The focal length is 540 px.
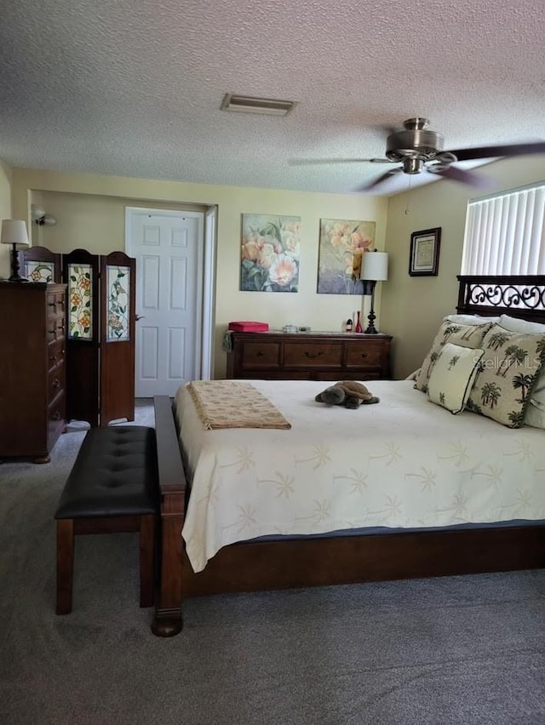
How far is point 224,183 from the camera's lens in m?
5.20

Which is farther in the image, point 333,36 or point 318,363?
point 318,363

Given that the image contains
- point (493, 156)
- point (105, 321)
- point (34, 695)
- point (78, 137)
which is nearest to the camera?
point (34, 695)

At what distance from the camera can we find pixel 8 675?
5.99ft

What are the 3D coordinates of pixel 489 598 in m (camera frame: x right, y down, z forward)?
(0.96, 1.05, 2.41)

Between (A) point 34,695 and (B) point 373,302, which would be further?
(B) point 373,302

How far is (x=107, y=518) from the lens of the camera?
2090mm

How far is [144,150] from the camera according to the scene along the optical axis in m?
4.05

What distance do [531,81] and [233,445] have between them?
6.96 feet

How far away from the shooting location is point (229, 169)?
4602mm

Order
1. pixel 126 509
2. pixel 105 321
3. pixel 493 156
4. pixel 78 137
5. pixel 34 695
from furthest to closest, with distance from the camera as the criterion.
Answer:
pixel 105 321
pixel 78 137
pixel 493 156
pixel 126 509
pixel 34 695

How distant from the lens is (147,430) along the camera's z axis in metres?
3.02

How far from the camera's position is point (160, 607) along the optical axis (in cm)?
209

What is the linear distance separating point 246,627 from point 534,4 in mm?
2472

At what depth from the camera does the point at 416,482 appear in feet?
7.67

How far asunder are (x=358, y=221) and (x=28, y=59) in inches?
148

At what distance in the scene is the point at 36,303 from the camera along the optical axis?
3.68m

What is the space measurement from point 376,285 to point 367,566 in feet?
12.8

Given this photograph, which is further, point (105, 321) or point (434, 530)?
point (105, 321)

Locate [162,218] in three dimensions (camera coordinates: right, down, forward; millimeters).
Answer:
(-1182, -1547, 5820)

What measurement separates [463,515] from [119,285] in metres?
3.41

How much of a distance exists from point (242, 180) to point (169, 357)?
7.00ft

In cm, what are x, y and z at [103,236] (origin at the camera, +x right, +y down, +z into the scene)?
(-175, -131, 563)
